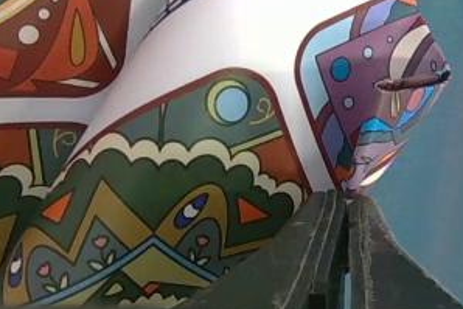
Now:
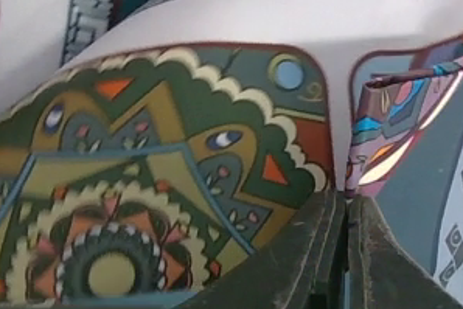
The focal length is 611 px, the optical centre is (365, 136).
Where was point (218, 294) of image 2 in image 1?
on the gripper
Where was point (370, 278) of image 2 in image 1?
on the gripper
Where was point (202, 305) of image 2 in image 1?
on the gripper
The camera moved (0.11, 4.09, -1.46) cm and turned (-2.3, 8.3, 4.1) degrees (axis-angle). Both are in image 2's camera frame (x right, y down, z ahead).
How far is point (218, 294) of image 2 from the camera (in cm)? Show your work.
Same point in image 1: it moves with the camera, so can't triangulate
Depth ≈ 8.4 cm
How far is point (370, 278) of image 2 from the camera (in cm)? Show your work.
Same point in image 1: it moves with the camera, so can't triangulate
Depth ≈ 9.0 cm
